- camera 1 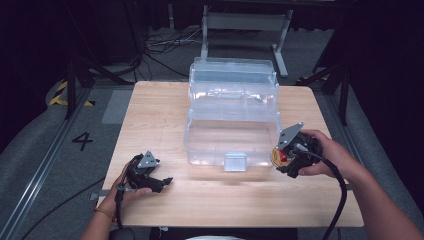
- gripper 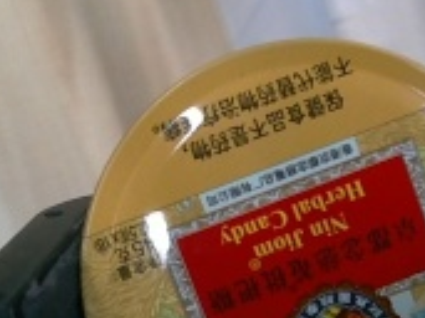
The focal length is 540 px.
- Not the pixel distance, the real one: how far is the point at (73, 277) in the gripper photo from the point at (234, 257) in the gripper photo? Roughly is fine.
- 24 millimeters
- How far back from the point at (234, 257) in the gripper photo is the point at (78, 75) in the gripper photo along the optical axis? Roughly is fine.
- 146 millimeters
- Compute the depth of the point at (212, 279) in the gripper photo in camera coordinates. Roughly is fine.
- 76 millimeters
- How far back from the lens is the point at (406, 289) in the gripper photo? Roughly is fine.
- 75 millimeters
